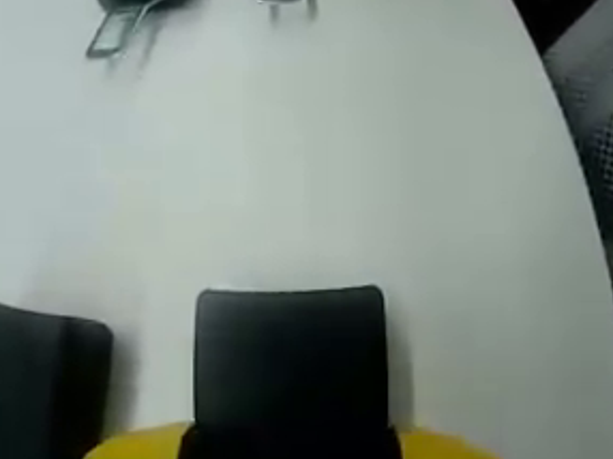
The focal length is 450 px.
distance from camera to point (163, 226)?
=> 162 mm.
Point (223, 166) is how far from the camera?
=> 171 mm.
camera-to-point (532, 189) minus camera-to-point (406, 372)?
=> 22 mm.
Checking: how far is point (187, 211) from my camera right now?
=> 164 mm.
How far is point (76, 213) from where the picture was taken?
=> 166 mm.
Is point (416, 211) more than 80 mm from where the picture was taken? Return a boolean.
=> True
